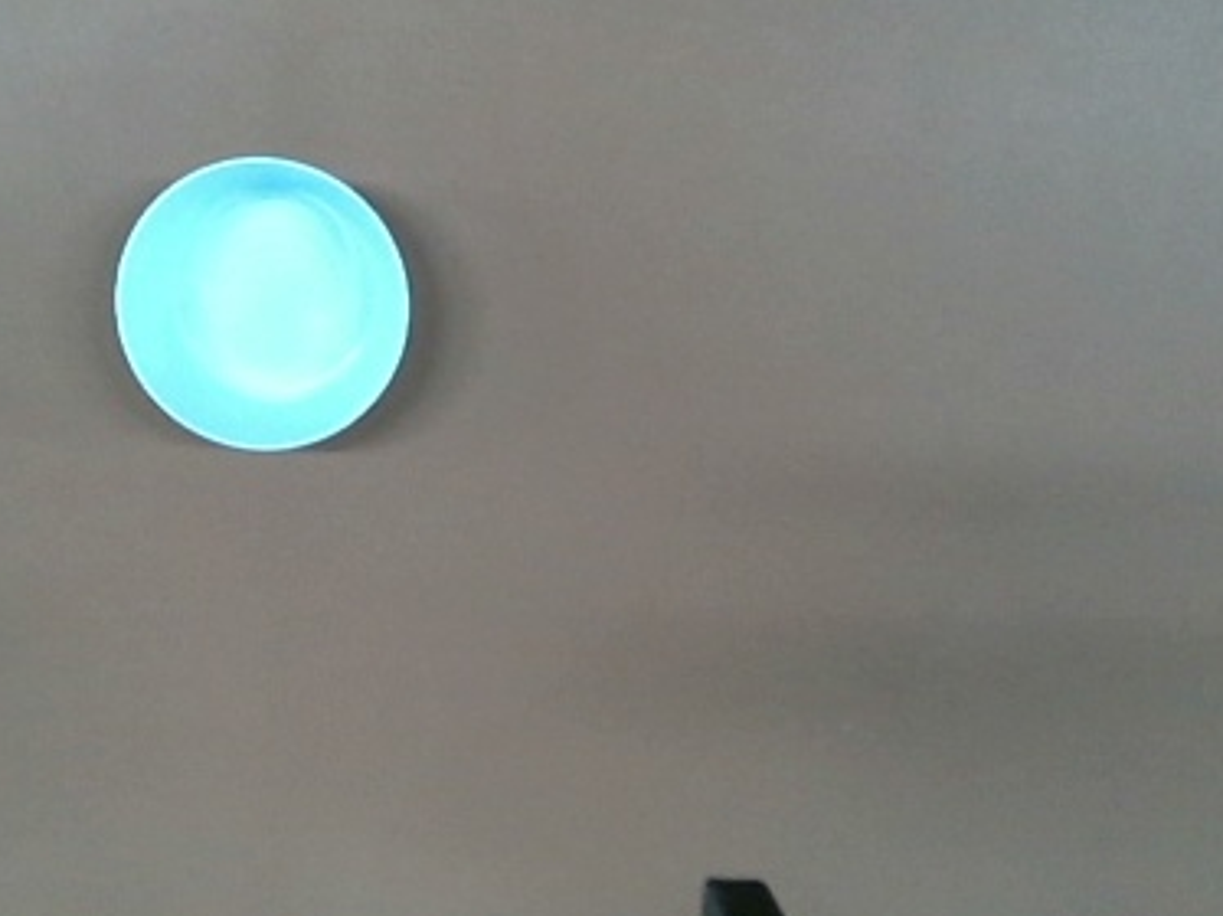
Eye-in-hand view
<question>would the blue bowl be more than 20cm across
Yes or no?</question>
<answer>no</answer>
